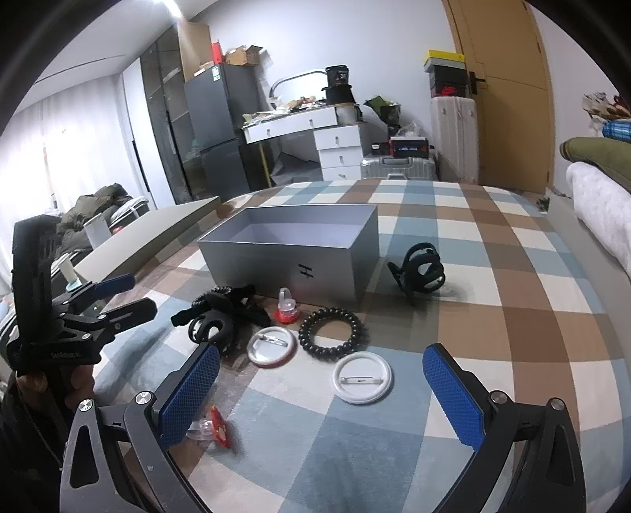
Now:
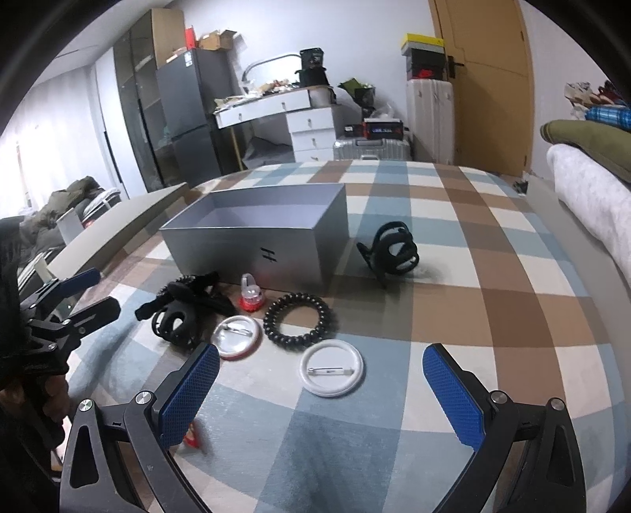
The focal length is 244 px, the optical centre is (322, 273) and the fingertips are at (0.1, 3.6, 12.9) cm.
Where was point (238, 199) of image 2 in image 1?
[272, 216]
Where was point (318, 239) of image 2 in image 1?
[353, 258]
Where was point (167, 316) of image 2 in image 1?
[204, 324]
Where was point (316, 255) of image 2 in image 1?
[351, 273]
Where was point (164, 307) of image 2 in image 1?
[201, 315]
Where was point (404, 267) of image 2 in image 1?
[431, 286]
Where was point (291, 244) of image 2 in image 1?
[327, 262]
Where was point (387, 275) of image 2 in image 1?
[415, 293]
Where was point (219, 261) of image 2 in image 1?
[255, 274]
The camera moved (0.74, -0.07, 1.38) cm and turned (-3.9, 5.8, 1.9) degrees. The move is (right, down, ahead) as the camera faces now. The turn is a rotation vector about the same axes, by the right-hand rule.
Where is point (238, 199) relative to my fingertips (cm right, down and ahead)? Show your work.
Match in image 1: (272, 216)
Lens distortion: small
Without the rotation = (272, 216) rotated by (3.9, -5.8, -1.9) degrees = (242, 199)
Parallax in x = 242 - 238 = 4 px, too small to triangulate
Depth ≈ 27.7 cm
Right of the camera ≈ -10.3 cm
Down from the camera ≈ -9.1 cm
From the fingertips = (right, down, depth) - fingertips = (-10.3, -9.1, 27.7) - (0.1, 3.6, 12.9) = (-10.4, -12.7, 14.8) cm
Would the fingertips close on that exact spot? no
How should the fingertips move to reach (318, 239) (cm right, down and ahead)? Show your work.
Match in image 1: (353, 258)
Lens distortion: small
Without the rotation = (353, 258) rotated by (3.9, -5.8, -1.9) degrees = (327, 241)
Parallax in x = 327 - 318 = 9 px, too small to triangulate
Depth ≈ 17.8 cm
Right of the camera = (x - centre x) · depth / focal length = (318 - 322) · 17.8 / 244 = -0.3 cm
Down from the camera = (y - centre y) · depth / focal length = (239 - 273) · 17.8 / 244 = -2.5 cm
From the fingertips = (right, down, depth) - fingertips = (-0.3, -2.5, 17.8) - (0.1, 3.6, 12.9) = (-0.4, -6.1, 4.9) cm
Would the fingertips close on that exact spot? no
